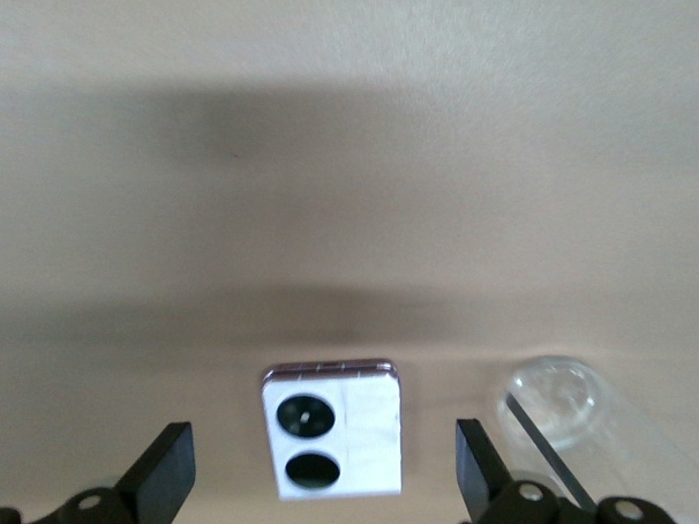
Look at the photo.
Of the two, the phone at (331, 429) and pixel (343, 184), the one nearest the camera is pixel (343, 184).
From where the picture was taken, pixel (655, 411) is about 25.6 centimeters away.
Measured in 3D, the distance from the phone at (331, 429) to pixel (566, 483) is 11.9 centimeters.
